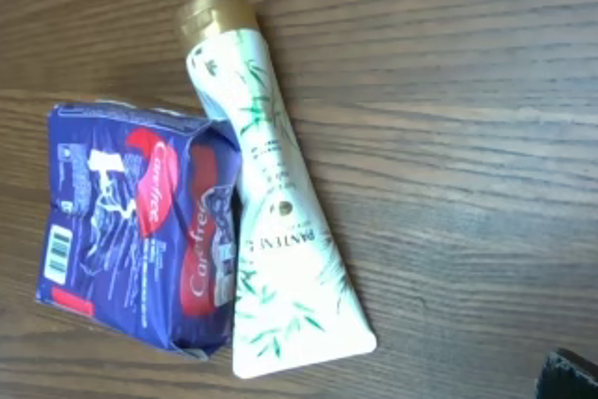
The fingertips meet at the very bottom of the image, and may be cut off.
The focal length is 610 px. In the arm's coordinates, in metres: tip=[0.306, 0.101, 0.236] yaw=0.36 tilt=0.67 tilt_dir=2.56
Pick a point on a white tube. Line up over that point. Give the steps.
White tube: pixel (300, 314)
Where the gripper would land: (440, 268)
Offset right in the picture ≈ -0.067 m
Offset up in the picture ≈ -0.024 m
Picture right, in the arm's axes = (cos(yaw), sin(yaw)) = (cos(0.36), sin(0.36)) = (0.936, 0.352)
Picture up, in the arm's axes = (-sin(yaw), cos(yaw)) = (-0.352, 0.936)
Move = offset right * picture right + offset up * picture up = -0.067 * (0.936, 0.352) + (-0.024) * (-0.352, 0.936) = (-0.054, -0.046) m
Goal = tip + move = (0.306, 0.101) + (-0.054, -0.046) = (0.252, 0.055) m
Length of the move = sqrt((-0.054)^2 + (-0.046)^2) = 0.071 m
Already lined up (within 0.02 m)? 0.071 >= 0.02, so no
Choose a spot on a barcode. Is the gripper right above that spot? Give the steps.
Barcode: pixel (60, 235)
Where the gripper would land: (440, 268)
Offset right in the picture ≈ -0.208 m
Offset up in the picture ≈ 0.014 m
Picture right, in the arm's axes = (cos(yaw), sin(yaw)) = (cos(0.36), sin(0.36)) = (0.936, 0.352)
Picture up, in the arm's axes = (-sin(yaw), cos(yaw)) = (-0.352, 0.936)
Move = offset right * picture right + offset up * picture up = -0.208 * (0.936, 0.352) + 0.014 * (-0.352, 0.936) = (-0.200, -0.060) m
Goal = tip + move = (0.306, 0.101) + (-0.200, -0.060) = (0.106, 0.041) m
Length of the move = sqrt((-0.200)^2 + (-0.060)^2) = 0.209 m
Lined up (within 0.02 m)? 0.209 >= 0.02, so no
